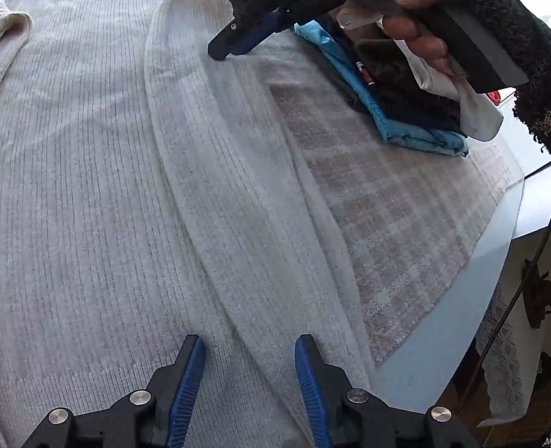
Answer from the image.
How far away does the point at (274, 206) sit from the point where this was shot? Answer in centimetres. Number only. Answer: 14.7
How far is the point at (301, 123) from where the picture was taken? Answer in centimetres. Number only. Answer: 20.0
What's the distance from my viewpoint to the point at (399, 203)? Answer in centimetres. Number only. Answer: 21.6
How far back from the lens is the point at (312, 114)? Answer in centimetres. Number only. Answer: 21.2
